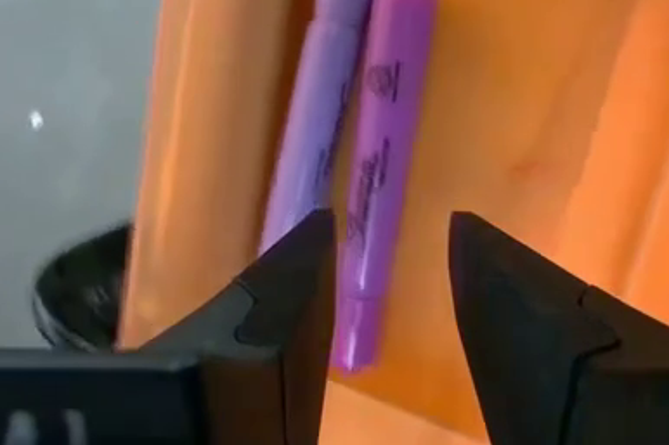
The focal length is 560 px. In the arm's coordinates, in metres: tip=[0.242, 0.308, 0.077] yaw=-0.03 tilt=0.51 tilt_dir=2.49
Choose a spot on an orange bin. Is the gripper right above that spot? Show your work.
Orange bin: pixel (607, 52)
Going straight down, the gripper lands at: (480, 190)
Offset right in the picture ≈ 0.036 m
Offset up in the picture ≈ 0.041 m
Picture right, in the arm's axes = (cos(yaw), sin(yaw)) = (cos(-0.03), sin(-0.03)) = (1.000, -0.030)
Picture up, in the arm's axes = (-sin(yaw), cos(yaw)) = (0.030, 1.000)
Move = offset right · picture right + offset up · picture up = 0.036 · (1.000, -0.030) + 0.041 · (0.030, 1.000) = (0.037, 0.040) m
New position = tip + move = (0.242, 0.308) + (0.037, 0.040) = (0.279, 0.348) m
Distance to move = √(0.037² + 0.040²) = 0.054 m
Lined up (within 0.02 m)? 0.054 ≥ 0.02, so no
